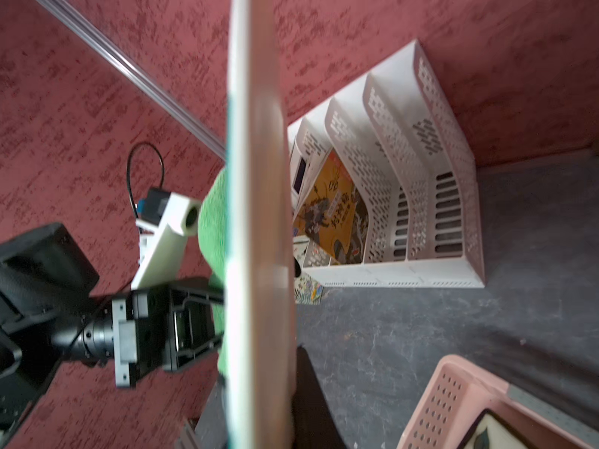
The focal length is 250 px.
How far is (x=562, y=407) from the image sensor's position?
0.314 m

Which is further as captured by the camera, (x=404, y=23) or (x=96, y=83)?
(x=96, y=83)

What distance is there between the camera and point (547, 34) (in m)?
0.345

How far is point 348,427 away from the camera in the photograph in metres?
0.444

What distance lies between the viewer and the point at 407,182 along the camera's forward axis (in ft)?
1.605

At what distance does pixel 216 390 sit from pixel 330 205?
0.613 metres

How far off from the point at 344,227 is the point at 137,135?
631 mm

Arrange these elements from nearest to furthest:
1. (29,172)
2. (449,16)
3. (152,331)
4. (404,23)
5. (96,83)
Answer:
1. (152,331)
2. (449,16)
3. (404,23)
4. (29,172)
5. (96,83)

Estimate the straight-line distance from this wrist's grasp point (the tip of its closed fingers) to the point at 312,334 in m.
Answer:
0.532

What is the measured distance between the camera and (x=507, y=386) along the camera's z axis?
0.287 metres

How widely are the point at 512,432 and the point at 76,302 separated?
0.468m

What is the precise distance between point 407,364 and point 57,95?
3.105 feet

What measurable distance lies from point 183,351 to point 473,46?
0.514 m

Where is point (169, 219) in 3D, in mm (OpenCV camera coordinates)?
(-113, -4, 209)

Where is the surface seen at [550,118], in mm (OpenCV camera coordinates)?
(396, -157, 429)

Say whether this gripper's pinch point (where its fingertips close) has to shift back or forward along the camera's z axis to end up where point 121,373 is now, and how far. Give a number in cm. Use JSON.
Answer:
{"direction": "forward", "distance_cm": 7.5}

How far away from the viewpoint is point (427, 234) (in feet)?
1.703

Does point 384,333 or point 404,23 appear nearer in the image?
point 404,23

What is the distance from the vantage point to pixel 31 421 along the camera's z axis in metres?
0.525

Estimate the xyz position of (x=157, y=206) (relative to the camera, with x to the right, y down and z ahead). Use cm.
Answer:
(-12.5, -1.5, 21.1)

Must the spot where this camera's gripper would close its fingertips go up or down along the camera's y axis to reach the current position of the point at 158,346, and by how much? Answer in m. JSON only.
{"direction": "down", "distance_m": 0.040}

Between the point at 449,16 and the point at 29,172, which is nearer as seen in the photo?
the point at 449,16

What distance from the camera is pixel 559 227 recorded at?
0.397 meters

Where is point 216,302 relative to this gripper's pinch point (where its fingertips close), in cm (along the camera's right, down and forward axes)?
(-6.1, 1.0, 10.6)

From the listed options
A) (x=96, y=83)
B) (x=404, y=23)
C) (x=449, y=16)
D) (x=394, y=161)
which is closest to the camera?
(x=449, y=16)

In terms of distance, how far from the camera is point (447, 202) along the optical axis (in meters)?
0.533

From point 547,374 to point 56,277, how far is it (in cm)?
53.6
